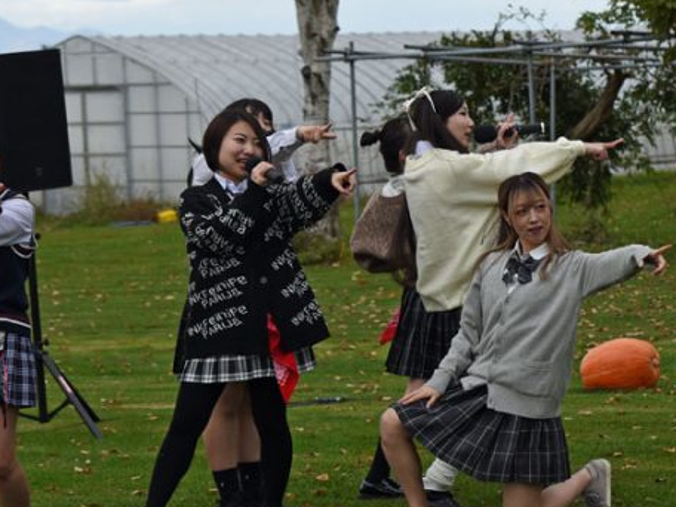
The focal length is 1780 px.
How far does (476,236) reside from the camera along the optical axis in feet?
24.1

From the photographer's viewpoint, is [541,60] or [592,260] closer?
[592,260]

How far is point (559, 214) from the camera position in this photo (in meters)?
29.9

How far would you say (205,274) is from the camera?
708cm

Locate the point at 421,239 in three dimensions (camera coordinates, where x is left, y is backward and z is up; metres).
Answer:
(-0.35, -7.45, 0.06)

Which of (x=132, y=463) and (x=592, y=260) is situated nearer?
(x=592, y=260)

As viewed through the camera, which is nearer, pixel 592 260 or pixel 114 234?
pixel 592 260

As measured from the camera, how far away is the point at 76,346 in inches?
637

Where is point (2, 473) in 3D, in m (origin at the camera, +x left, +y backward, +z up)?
(1.31, -7.06, -0.86)

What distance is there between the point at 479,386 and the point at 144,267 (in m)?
18.1

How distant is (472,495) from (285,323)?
4.89ft

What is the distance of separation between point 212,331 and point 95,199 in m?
28.8

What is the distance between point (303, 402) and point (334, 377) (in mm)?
1405

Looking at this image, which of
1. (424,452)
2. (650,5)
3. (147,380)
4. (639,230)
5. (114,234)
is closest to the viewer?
(424,452)

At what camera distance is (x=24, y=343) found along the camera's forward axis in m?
7.11

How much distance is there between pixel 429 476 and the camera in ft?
25.3

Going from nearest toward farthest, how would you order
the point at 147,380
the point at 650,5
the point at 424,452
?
the point at 424,452 < the point at 147,380 < the point at 650,5

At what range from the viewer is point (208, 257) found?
23.2 feet

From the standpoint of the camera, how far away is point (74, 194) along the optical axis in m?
35.9

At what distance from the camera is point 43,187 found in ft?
35.2

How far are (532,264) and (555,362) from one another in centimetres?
39

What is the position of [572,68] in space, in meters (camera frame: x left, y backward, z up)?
(-3.51, -26.39, 2.76)

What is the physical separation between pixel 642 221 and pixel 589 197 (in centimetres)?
346
